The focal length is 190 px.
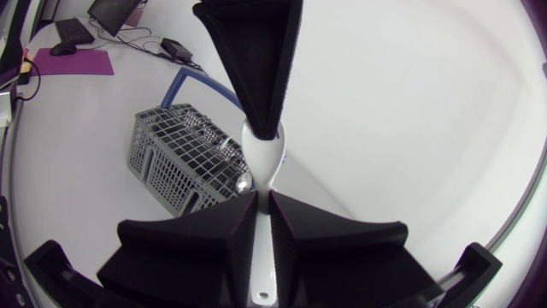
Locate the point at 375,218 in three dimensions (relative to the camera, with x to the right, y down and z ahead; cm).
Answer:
(45.3, 30.7, 67.0)

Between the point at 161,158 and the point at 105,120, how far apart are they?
0.246 meters

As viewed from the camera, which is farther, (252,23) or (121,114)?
(121,114)

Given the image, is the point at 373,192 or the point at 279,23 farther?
the point at 373,192

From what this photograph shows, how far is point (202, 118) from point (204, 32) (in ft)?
3.037

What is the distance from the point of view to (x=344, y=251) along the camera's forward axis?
40 mm

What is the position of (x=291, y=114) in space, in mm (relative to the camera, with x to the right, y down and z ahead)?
(110, -126, 808)

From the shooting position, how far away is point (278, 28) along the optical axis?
0.076m

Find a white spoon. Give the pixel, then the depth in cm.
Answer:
(267, 158), 10.4 cm

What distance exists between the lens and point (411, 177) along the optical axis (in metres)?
0.588

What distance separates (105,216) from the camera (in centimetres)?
20.9

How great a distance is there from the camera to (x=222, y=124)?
0.680 metres

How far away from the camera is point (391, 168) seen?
0.630 metres

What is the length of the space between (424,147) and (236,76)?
0.767m

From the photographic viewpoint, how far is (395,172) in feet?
2.040

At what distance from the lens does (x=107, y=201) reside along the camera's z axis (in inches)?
9.04

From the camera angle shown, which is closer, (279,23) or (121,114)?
(279,23)

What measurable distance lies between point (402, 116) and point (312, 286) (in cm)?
75.6
